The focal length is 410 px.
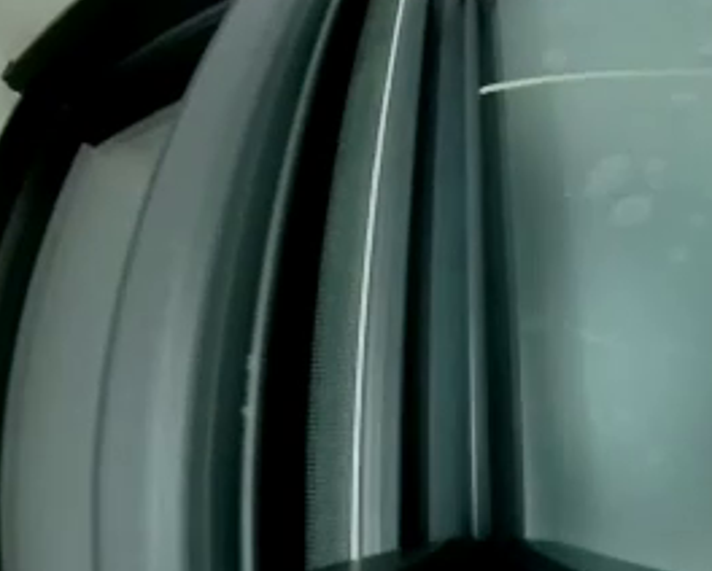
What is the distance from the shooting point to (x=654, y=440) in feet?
0.391

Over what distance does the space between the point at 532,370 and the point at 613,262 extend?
0.199ft

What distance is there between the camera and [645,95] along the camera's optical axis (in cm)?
17.3

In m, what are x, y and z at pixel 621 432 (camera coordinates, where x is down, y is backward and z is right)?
(0.056, -0.127, 0.101)

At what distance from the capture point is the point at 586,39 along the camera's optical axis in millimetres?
206

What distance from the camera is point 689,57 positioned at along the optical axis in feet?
0.557

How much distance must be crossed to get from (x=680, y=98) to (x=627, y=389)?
16.0 centimetres

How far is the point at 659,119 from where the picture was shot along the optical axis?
165 millimetres

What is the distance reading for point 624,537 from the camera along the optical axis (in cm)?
11.2

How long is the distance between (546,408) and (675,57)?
0.212m

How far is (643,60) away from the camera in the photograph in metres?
0.182

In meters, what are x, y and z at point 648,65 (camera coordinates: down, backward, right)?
(-0.132, -0.179, 0.152)

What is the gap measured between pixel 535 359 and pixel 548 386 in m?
0.013

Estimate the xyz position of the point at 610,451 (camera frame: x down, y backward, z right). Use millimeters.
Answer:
(63, -126, 96)

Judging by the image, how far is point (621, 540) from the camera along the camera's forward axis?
11.3 centimetres

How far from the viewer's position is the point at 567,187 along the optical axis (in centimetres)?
17.7

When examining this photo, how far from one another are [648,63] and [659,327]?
158mm
